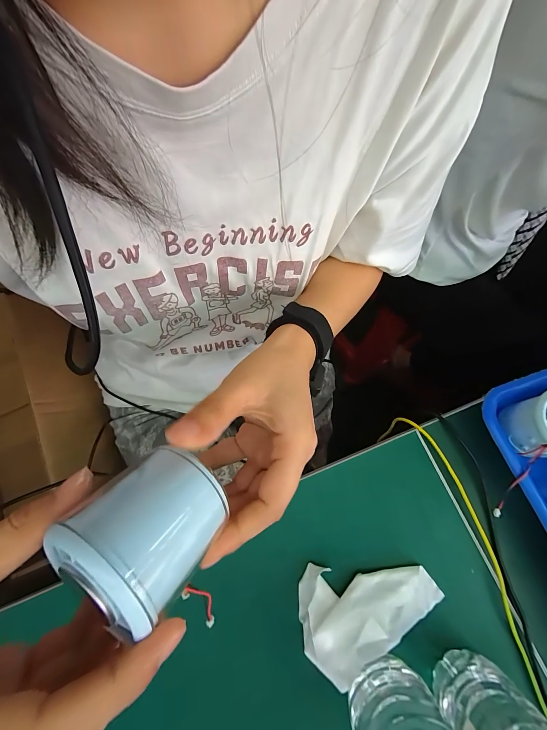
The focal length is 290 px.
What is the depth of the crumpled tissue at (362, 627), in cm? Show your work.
Edges: (298, 597), (444, 597)
Real span ≈ 11.8 cm
Apparent span = 444 - 298 = 146 px
Depth = focal length * real span / apparent span = 290 * 11.8 / 146 = 23.4 cm
